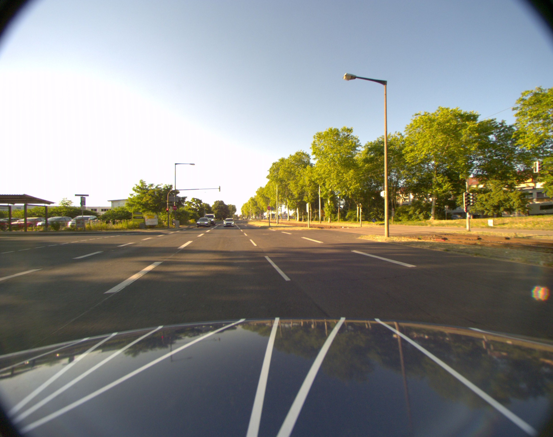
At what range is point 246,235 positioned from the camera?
17206mm

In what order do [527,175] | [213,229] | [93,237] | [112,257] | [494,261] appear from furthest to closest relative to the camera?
1. [527,175]
2. [213,229]
3. [93,237]
4. [112,257]
5. [494,261]

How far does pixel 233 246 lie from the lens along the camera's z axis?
11021 mm

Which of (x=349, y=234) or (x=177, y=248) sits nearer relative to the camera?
(x=177, y=248)

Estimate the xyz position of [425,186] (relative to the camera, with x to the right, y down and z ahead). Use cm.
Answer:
(3085, -710, 4051)

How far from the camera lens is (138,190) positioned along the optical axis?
98.7 ft

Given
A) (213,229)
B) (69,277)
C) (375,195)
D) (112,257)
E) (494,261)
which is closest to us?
(69,277)

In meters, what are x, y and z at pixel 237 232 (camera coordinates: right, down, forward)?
(-4.42, 1.27, 21.37)

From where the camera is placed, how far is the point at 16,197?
18.3 metres

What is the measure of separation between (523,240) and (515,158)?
32.4 metres

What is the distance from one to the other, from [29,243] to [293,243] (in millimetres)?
16637

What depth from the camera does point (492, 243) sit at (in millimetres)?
11375

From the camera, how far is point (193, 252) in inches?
371

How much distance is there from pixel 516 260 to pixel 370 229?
1729 cm

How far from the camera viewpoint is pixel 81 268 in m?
6.68

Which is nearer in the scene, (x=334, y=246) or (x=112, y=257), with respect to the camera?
(x=112, y=257)

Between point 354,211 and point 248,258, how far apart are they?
63400 mm

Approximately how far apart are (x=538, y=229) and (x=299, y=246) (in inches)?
1074

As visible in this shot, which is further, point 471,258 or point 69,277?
point 471,258

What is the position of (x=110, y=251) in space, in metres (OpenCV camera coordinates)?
(-8.46, 1.57, 9.83)

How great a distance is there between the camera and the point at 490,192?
3123 centimetres

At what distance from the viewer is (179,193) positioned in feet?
102

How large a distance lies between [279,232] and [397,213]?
40.5m
